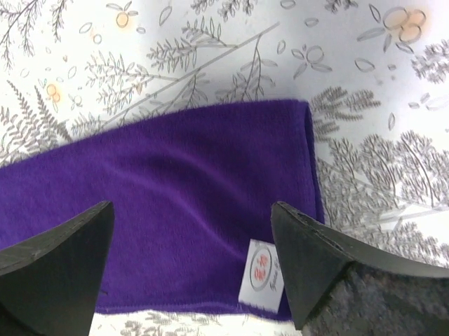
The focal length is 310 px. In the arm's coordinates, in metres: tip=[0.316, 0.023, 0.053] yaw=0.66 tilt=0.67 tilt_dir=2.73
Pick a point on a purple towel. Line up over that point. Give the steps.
Purple towel: at (193, 168)
Going straight down, the gripper lands at: (216, 180)
Error right in the image ≈ -0.015 m
Error up in the image ≈ 0.007 m
Image right, in the arm's axes = (cos(yaw), sin(yaw)) = (cos(0.66), sin(0.66)) = (0.790, 0.613)
Image up, in the arm's axes = (-sin(yaw), cos(yaw)) = (-0.613, 0.790)
Move = error right × image right + error up × image up = -0.015 × (0.790, 0.613) + 0.007 × (-0.613, 0.790) = (-0.016, -0.004) m
New position = tip + move = (0.316, 0.023) + (-0.016, -0.004) = (0.300, 0.019) m
Length of the move = √((-0.016)² + (-0.004)²) = 0.016 m
Lined up before the move (within 0.02 m)? 0.016 < 0.02, so yes
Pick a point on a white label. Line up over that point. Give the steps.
White label: at (262, 286)
Going straight down, the gripper lands at: (216, 180)
Error right in the image ≈ 0.035 m
Error up in the image ≈ -0.053 m
Image right, in the arm's axes = (cos(yaw), sin(yaw)) = (cos(0.66), sin(0.66)) = (0.790, 0.613)
Image up, in the arm's axes = (-sin(yaw), cos(yaw)) = (-0.613, 0.790)
Move = error right × image right + error up × image up = 0.035 × (0.790, 0.613) + (-0.053) × (-0.613, 0.790) = (0.060, -0.020) m
New position = tip + move = (0.316, 0.023) + (0.060, -0.020) = (0.376, 0.003) m
Length of the move = √(0.060² + (-0.020)²) = 0.063 m
Lined up before the move (within 0.02 m)? 0.063 ≥ 0.02, so no
